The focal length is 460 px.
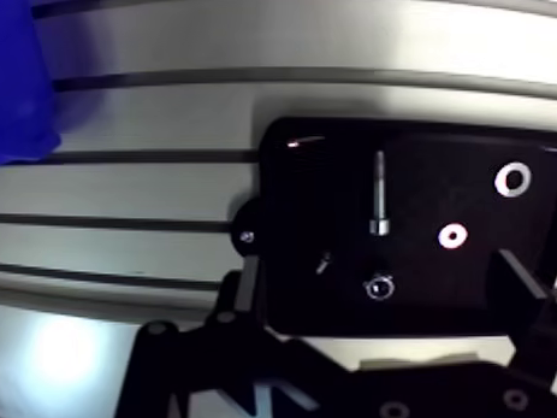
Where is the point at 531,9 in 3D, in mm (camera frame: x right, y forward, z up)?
(144, 218, 115)

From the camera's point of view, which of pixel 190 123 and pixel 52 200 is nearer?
pixel 190 123

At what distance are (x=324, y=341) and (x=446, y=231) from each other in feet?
0.392

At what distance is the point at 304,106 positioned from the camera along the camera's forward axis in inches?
10.19

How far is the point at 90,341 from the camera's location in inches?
13.97

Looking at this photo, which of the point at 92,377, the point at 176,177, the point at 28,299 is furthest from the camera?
the point at 92,377

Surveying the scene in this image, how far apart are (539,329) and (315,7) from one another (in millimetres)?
195

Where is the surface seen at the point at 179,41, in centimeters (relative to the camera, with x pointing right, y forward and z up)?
(-5.7, 24.7, 9.5)

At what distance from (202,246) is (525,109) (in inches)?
8.90

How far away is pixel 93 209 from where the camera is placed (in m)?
0.307

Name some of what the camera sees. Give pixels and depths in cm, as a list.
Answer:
- black tray (306, 204): 28.0 cm

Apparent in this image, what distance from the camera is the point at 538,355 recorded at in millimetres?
92

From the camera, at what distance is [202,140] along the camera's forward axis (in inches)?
10.80

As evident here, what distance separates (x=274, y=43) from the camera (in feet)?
0.796

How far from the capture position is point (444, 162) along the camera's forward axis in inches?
10.18

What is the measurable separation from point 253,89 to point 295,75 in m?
0.025

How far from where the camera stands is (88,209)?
307mm

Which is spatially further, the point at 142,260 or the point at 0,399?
the point at 0,399
